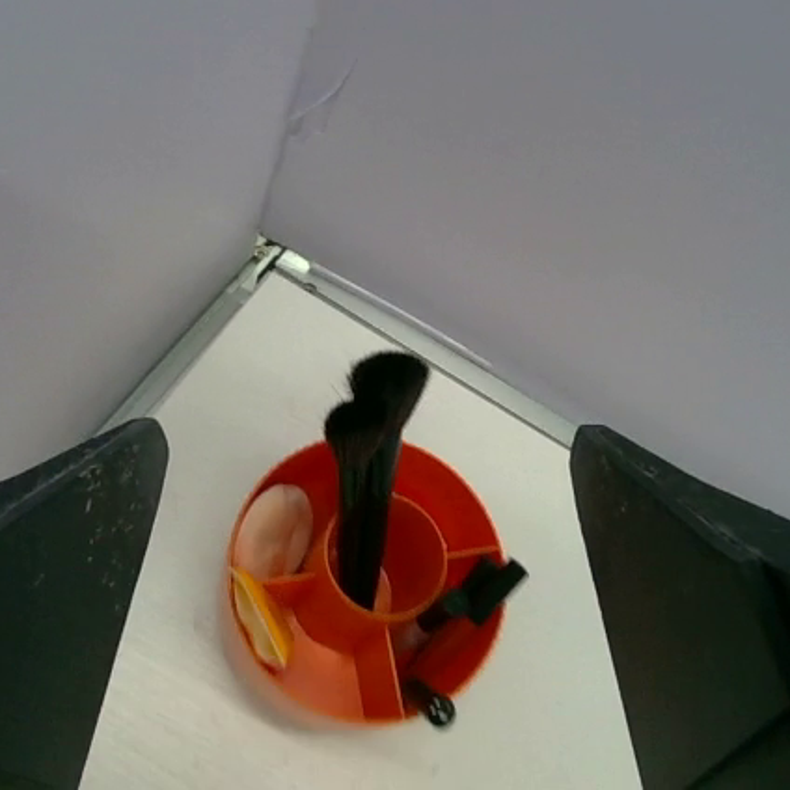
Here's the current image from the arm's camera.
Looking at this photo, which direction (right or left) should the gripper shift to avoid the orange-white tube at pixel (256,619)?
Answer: right
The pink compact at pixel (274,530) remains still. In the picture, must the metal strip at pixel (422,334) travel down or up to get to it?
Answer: down
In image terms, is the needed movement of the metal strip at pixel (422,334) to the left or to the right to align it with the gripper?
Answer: left
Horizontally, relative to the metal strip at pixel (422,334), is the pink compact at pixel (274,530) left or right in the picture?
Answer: left
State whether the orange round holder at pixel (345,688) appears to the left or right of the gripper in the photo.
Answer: left
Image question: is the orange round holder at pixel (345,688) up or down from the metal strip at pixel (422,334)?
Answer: down
